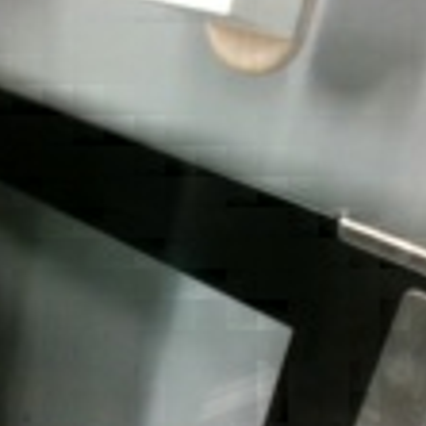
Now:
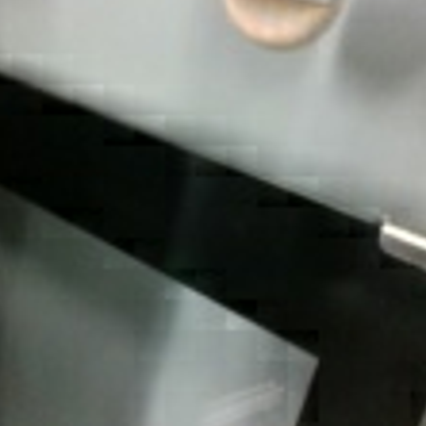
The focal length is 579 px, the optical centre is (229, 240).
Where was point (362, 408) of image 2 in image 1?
[329, 367]
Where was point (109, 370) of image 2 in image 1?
[119, 352]
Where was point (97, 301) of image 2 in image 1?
[107, 291]
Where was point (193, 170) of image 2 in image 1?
[188, 176]
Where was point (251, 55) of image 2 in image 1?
[237, 71]
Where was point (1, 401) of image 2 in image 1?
[24, 383]
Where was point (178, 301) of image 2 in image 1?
[179, 289]
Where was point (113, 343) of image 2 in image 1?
[122, 328]
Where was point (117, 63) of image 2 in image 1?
[119, 79]
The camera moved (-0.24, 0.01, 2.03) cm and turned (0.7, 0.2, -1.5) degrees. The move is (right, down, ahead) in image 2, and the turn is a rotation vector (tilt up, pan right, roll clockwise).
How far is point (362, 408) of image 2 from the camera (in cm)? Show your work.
In image 1: (329, 367)
Lens distortion: small
With the camera's turn undone = (329, 367) rotated by (-0.7, -0.2, 1.5) degrees = (324, 377)
Shift in x = 324 − 362 = -38 px
Pixels from centre = 324 − 229 = 95 px
Depth = (focal length × move right − pixels from centre × move ahead) ÷ shift = (579 × (-0.24) − 95 × 2.03) ÷ (-38) = (-138.96 − 192.85) ÷ (-38) = -331.81 ÷ (-38) = 8.7 cm
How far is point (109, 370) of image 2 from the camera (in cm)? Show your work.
In image 1: (119, 352)
Lens distortion: small
With the camera's turn undone = (119, 352) rotated by (-0.7, -0.2, 1.5) degrees = (114, 356)
Shift in y = 356 − 370 = -14 px
Pixels from centre = 356 − 240 = 116 px
Depth = (focal length × move down − pixels from centre × move ahead) ÷ shift = (579 × 0.01 − 116 × 2.03) ÷ (-14) = (5.79 − 235.48) ÷ (-14) = -229.69 ÷ (-14) = 16.4 cm
